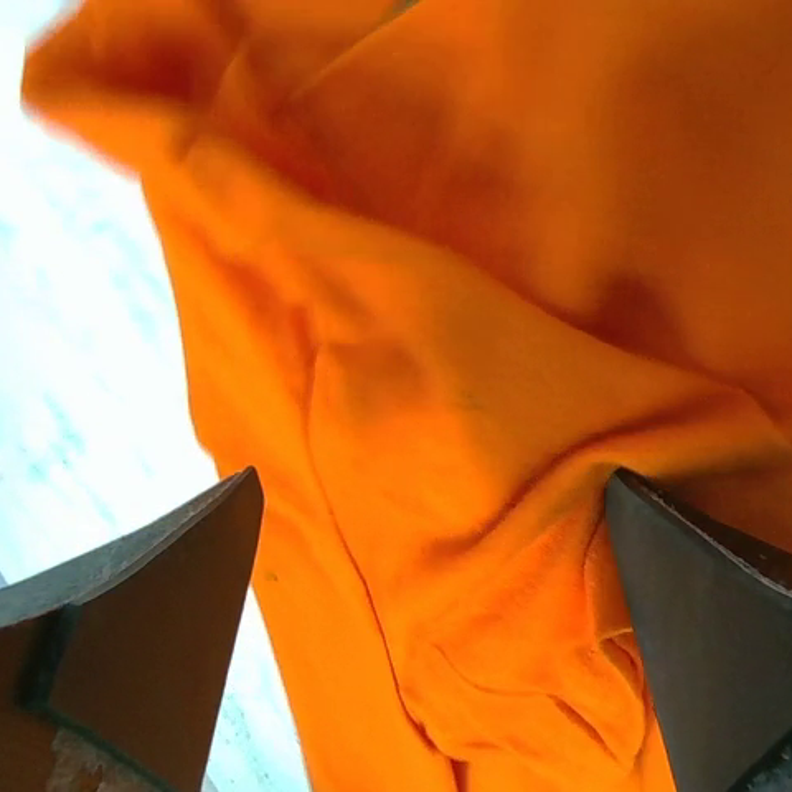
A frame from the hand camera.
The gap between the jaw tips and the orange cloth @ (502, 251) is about six centimetres.
